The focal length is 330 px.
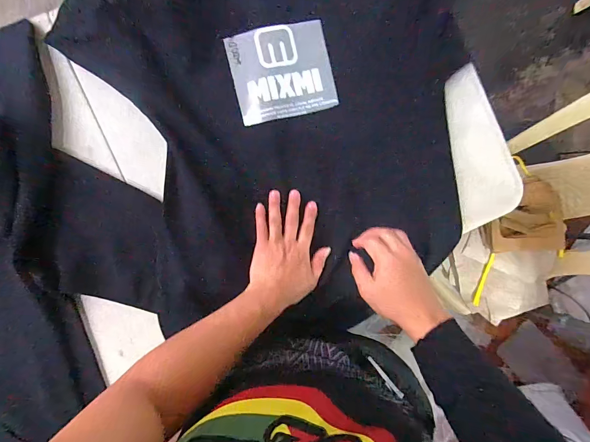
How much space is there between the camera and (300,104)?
1.751 ft

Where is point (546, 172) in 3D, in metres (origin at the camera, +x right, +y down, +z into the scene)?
(0.669, -0.131, 0.899)

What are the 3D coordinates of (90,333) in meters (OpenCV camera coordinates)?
(-0.326, 0.180, 0.507)

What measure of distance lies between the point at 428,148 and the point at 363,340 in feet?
1.12

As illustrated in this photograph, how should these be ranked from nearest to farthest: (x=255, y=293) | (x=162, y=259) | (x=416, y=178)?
(x=255, y=293), (x=162, y=259), (x=416, y=178)

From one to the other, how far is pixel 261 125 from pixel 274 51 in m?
0.12

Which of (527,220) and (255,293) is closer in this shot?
(255,293)

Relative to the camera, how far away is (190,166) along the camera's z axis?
1.672ft

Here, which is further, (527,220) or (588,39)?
(588,39)

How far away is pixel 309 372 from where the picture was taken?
0.44m

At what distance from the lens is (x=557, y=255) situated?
0.93 m

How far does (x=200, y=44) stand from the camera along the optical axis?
51.2cm

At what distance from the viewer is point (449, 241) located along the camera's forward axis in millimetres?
574

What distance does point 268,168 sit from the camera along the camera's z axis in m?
0.52

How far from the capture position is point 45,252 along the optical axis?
0.50 m

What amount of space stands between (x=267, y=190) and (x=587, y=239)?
1462 mm

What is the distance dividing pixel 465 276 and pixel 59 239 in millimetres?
910

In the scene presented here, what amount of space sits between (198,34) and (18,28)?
10.85 inches

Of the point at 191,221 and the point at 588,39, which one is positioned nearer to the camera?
the point at 191,221

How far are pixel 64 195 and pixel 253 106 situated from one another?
0.33 m

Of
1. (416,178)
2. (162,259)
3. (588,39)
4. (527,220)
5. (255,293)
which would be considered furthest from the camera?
(588,39)

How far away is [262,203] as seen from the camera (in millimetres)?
521

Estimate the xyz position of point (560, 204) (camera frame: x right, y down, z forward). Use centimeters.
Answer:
(68.7, -4.2, 88.0)
